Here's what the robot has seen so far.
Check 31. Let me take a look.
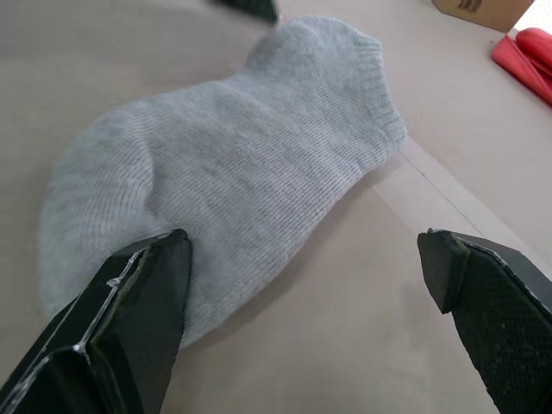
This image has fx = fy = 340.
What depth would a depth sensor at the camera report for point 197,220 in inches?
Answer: Roughly 4.0 in from the viewpoint.
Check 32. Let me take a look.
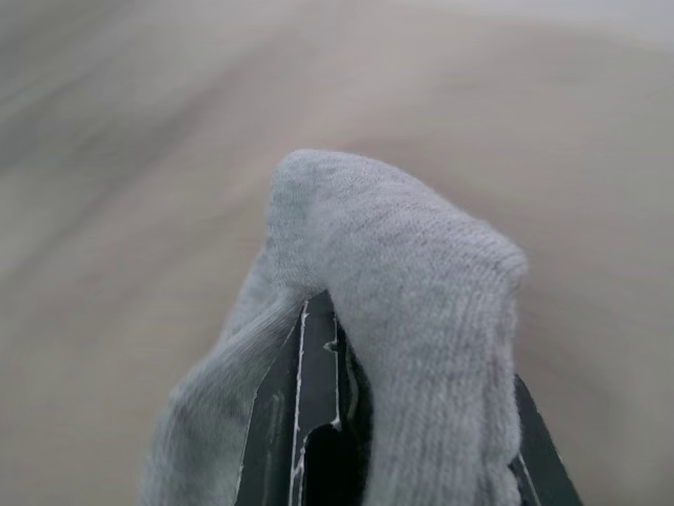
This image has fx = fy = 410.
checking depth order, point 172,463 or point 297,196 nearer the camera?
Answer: Looks like point 172,463.
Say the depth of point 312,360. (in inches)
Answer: It's about 2.6 in away.
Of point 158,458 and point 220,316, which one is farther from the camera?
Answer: Point 220,316 is further away.
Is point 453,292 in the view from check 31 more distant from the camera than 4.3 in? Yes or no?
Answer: no
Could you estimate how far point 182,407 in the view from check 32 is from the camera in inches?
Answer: Somewhere near 3.5 in.
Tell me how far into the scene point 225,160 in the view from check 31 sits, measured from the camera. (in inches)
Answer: About 4.5 in from the camera.
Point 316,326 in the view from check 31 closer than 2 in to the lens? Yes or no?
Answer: no
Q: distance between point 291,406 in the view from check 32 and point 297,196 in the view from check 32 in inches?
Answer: Around 2.6 in.
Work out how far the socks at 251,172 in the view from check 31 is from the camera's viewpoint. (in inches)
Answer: Approximately 4.5 in.
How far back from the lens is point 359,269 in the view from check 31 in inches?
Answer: Depth: 4.4 in.
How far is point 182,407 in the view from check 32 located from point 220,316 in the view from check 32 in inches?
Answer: Close to 1.6 in.
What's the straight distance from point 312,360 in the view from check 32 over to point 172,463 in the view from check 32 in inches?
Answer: Somewhere around 1.7 in.
